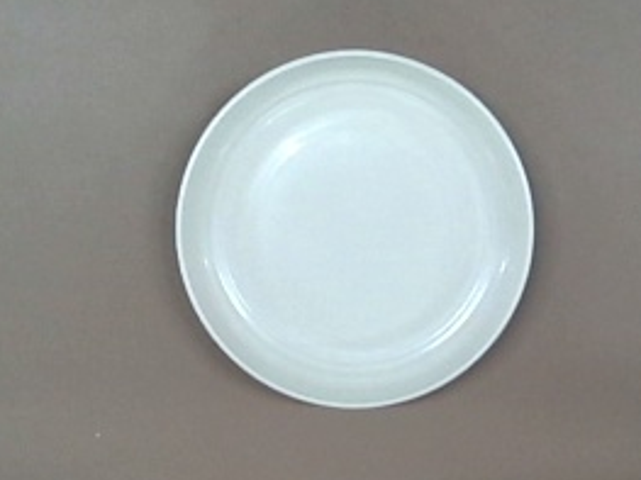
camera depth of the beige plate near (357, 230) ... 0.547 metres
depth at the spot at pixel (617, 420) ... 0.551 metres
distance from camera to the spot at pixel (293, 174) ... 0.545 metres
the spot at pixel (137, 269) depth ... 0.560 metres
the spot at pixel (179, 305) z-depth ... 0.560 metres
